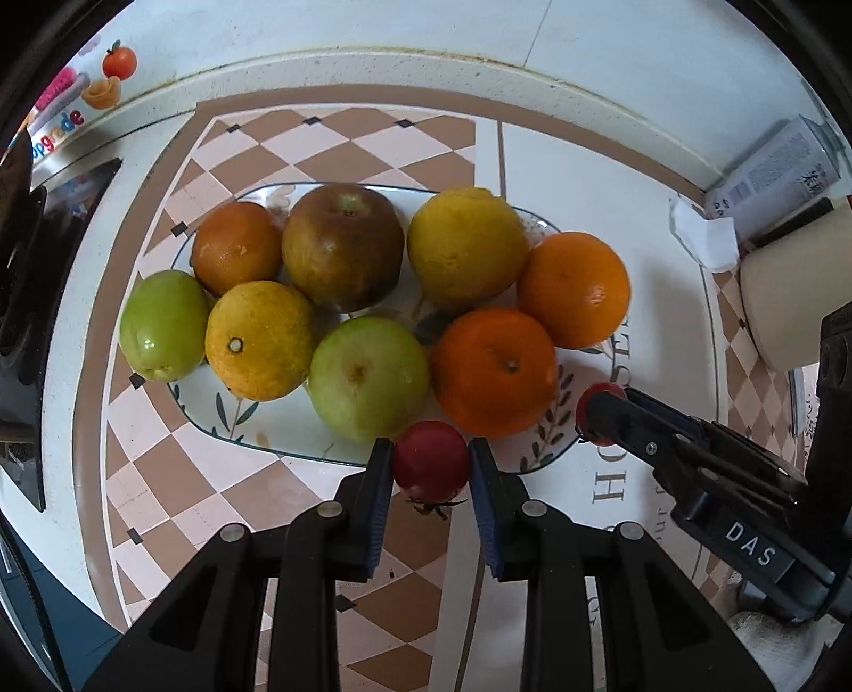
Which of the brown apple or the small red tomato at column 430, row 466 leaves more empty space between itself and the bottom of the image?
the brown apple

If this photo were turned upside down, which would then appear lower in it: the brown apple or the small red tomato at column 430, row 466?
the brown apple

